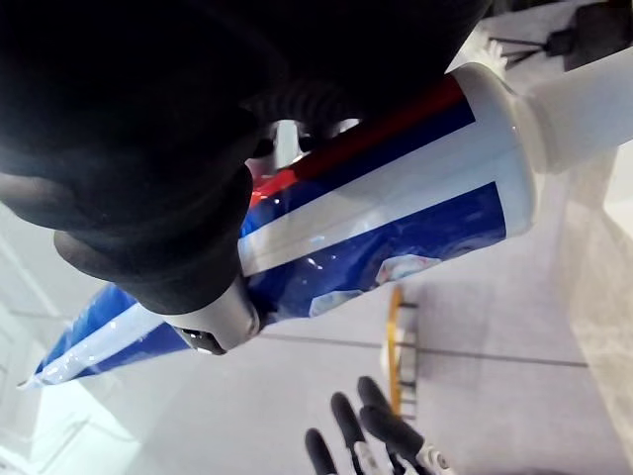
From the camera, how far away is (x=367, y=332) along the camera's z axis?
2.288 ft

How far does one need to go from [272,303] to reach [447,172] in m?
0.07

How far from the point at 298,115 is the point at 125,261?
53mm

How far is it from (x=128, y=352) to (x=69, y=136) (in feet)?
0.37

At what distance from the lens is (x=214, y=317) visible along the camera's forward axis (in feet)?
0.29

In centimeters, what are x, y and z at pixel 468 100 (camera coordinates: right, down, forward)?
(4.0, -3.7, 7.5)

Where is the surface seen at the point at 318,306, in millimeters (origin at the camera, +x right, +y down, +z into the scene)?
(4, 20, 104)

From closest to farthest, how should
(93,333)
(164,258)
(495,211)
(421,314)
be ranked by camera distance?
(164,258) → (495,211) → (93,333) → (421,314)

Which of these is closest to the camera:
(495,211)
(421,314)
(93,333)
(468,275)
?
(495,211)

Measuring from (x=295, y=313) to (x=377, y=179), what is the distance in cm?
5.3

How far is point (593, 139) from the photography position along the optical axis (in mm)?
76

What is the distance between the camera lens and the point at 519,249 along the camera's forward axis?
1.543 ft

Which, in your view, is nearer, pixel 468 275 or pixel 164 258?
pixel 164 258

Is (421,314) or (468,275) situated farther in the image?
(421,314)

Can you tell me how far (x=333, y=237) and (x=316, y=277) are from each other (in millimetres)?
15

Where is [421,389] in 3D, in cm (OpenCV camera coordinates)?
(28.6, 35.4, 75.7)

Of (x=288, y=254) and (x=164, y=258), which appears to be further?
(x=288, y=254)

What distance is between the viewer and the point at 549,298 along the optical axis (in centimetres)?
49.6

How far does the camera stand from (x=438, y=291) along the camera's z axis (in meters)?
0.57

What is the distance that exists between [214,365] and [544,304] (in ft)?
2.65

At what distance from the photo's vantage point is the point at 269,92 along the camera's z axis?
0.06m

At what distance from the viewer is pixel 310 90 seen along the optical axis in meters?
0.07

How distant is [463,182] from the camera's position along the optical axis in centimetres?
8.1
